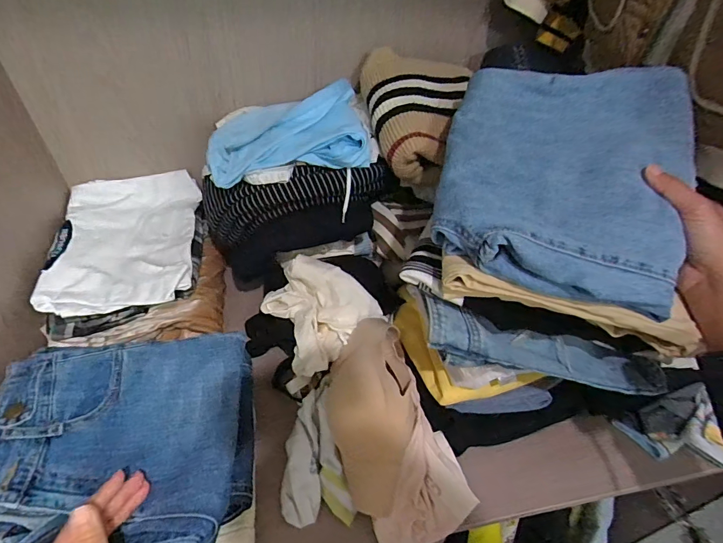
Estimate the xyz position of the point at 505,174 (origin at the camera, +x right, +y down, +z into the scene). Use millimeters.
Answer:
(142, -96, 401)

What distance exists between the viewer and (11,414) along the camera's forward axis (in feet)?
1.33

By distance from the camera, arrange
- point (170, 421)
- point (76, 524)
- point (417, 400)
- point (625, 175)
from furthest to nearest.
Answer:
point (417, 400)
point (170, 421)
point (625, 175)
point (76, 524)

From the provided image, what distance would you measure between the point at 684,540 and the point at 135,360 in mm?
897

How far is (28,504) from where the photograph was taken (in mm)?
357

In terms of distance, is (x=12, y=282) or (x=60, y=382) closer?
(x=60, y=382)

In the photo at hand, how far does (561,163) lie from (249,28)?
17.59 inches

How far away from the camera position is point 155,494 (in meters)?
0.38

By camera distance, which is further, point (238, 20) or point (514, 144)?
point (238, 20)

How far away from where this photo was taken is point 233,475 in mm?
396

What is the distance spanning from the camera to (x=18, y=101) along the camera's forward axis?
1.822 feet

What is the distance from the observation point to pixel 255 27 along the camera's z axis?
56.2cm

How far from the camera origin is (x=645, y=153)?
0.38 m

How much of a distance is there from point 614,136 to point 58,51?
688 millimetres

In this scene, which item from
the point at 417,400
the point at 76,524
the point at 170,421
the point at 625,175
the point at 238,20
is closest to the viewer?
the point at 76,524

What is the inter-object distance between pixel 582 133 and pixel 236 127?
42.4 centimetres

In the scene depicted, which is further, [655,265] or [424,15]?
[424,15]

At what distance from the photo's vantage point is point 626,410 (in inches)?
20.50

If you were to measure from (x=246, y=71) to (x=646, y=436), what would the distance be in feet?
2.39

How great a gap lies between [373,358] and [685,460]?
0.41 meters

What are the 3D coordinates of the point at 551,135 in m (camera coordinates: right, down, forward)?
(0.202, -0.145, 0.434)

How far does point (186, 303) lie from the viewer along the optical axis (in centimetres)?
57.9

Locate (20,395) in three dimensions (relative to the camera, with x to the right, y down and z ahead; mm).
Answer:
(-352, 128, 421)
